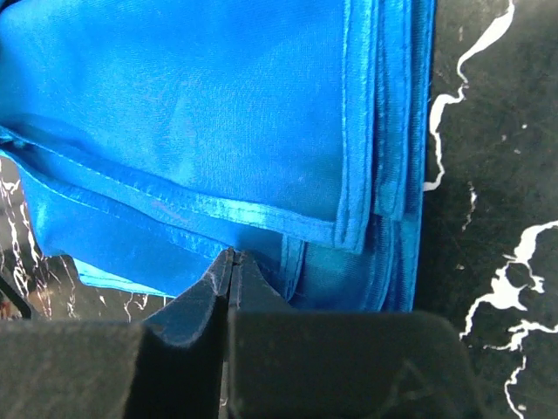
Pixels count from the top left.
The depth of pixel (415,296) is 12.3 centimetres.
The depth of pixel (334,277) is 13.0 centimetres.
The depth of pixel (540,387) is 11.1 centimetres.
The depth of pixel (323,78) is 11.3 centimetres.
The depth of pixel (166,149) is 15.8 centimetres.
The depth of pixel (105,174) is 17.8 centimetres.
